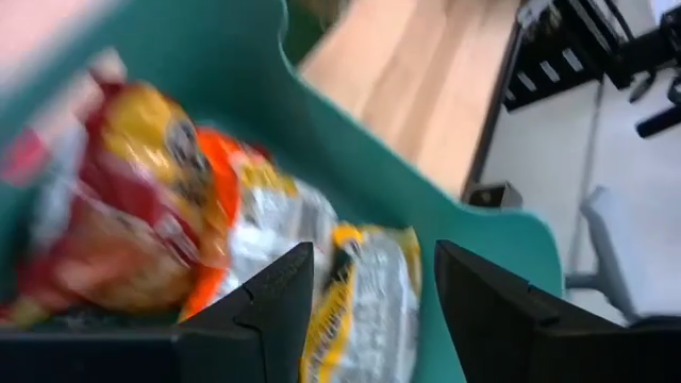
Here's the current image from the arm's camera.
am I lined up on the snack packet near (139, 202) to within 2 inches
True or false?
False
